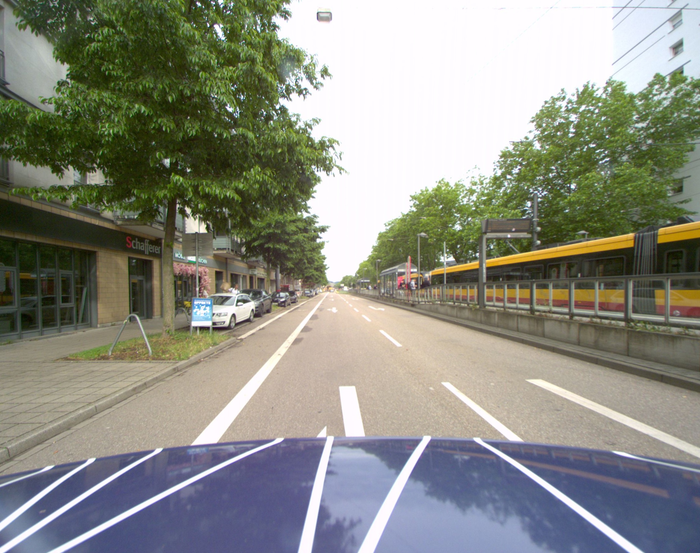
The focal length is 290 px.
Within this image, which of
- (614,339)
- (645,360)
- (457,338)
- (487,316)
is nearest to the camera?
(645,360)

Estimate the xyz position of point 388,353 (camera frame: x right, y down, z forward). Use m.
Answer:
(0.93, 1.96, 7.19)

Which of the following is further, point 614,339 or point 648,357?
point 614,339

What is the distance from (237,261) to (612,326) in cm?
2634

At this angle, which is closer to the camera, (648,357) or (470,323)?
(648,357)

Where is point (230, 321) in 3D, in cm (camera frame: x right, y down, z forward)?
(-484, 183, 1103)

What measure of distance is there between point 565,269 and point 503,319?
11.8 m

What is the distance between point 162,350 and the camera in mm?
6810

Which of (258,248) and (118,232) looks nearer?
(118,232)

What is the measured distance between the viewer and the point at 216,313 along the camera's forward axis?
10.9 meters

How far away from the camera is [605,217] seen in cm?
2749

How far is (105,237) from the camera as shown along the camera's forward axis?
417 inches

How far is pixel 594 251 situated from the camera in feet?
42.7

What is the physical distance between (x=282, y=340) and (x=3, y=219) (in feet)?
27.2

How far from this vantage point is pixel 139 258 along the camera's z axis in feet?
41.8

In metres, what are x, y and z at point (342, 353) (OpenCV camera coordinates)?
(-0.23, 2.04, 7.44)

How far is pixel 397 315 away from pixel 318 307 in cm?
1011

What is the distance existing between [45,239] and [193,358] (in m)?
6.68

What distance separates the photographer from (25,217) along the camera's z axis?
7772 millimetres

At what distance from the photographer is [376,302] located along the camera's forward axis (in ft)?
102

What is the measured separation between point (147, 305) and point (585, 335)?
16.7 m

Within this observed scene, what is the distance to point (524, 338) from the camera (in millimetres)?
8106

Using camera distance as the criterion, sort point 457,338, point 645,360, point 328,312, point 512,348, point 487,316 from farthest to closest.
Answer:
point 328,312 → point 487,316 → point 457,338 → point 512,348 → point 645,360
